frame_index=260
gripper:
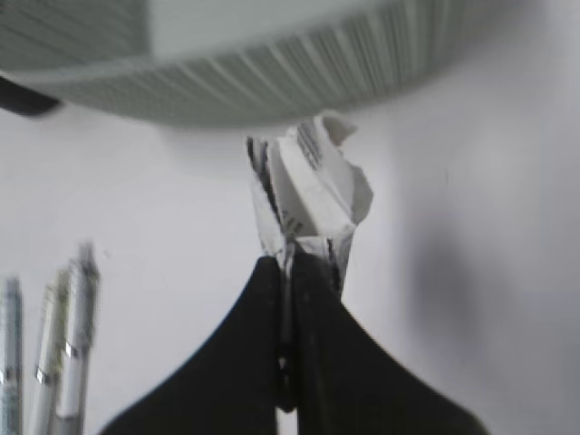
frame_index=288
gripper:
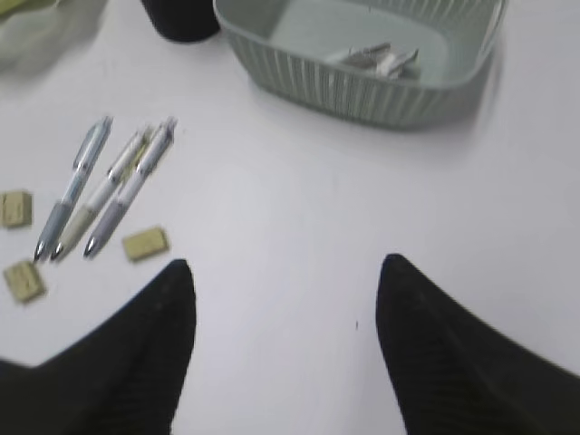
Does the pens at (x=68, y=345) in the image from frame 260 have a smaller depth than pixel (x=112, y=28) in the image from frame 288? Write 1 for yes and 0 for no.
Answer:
1
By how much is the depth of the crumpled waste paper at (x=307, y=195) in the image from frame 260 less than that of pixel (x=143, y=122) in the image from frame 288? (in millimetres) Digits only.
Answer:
277
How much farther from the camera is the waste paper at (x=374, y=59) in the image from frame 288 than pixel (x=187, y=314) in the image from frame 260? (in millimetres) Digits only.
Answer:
149
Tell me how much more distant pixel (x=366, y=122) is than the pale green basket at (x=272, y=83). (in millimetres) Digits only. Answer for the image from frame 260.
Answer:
65
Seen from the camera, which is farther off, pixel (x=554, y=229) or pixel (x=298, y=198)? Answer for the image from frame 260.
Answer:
pixel (x=554, y=229)
